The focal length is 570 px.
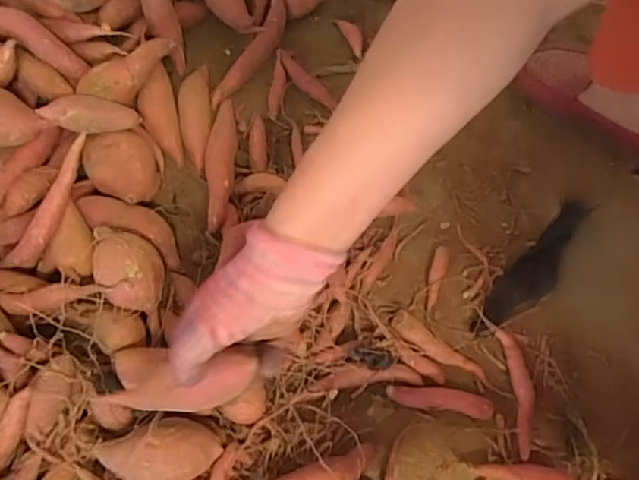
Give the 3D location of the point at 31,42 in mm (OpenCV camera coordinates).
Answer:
(-291, -199, 579)

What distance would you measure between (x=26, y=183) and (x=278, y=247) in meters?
0.332

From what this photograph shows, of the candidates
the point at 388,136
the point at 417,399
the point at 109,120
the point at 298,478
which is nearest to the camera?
the point at 388,136

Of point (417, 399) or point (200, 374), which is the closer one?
point (200, 374)

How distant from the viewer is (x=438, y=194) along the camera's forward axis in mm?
601

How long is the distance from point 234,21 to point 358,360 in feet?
1.368

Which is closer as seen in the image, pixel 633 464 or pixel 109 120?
pixel 633 464

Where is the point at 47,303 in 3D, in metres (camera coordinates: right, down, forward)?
(-0.241, 0.056, 0.507)

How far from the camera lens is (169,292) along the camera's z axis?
1.800ft

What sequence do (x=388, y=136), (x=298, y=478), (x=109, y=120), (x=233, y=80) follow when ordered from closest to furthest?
1. (x=388, y=136)
2. (x=298, y=478)
3. (x=109, y=120)
4. (x=233, y=80)

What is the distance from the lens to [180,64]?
0.648 m

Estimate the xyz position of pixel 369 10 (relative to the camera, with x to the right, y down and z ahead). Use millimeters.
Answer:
(64, -290, 723)

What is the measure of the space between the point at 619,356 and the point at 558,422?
0.092 m

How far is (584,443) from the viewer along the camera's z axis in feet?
1.649

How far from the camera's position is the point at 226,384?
39.5 cm

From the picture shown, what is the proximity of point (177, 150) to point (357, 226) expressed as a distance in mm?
323

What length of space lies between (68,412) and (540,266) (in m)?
0.457

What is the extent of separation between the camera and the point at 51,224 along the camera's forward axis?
0.521 m

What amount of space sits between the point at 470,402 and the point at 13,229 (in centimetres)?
44.4

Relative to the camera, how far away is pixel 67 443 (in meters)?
0.476

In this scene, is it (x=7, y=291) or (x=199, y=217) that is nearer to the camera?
(x=7, y=291)

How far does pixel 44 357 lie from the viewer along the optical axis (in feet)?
1.626

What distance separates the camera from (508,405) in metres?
0.513
